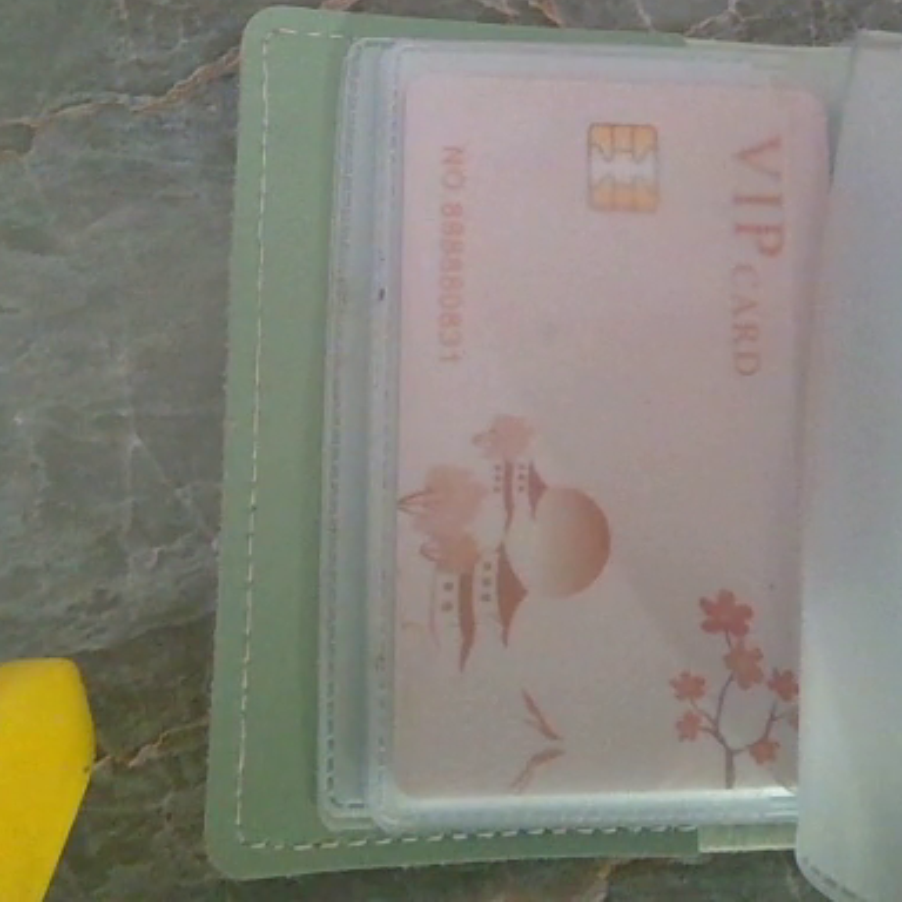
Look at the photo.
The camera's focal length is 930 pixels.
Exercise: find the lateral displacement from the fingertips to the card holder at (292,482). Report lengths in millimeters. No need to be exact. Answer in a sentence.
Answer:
Lining my fingers up with the card holder takes a sideways move of 30 mm left.
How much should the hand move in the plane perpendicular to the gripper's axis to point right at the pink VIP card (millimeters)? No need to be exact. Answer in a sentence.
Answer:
Depth aside, aligning with the pink VIP card needs a move of 6 mm right and 9 mm up.
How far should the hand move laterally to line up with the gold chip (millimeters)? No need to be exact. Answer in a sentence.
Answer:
The side offset from the fingertips to the gold chip works out to 9 mm right.
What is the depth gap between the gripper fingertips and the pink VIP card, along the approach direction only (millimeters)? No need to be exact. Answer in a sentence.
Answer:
The axial distance from the jaws to the pink VIP card is 23 mm.
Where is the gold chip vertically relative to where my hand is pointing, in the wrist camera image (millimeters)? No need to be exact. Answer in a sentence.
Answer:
The TCP, moving up or down in the tool frame to center on the gold chip, needs to go 41 mm up.
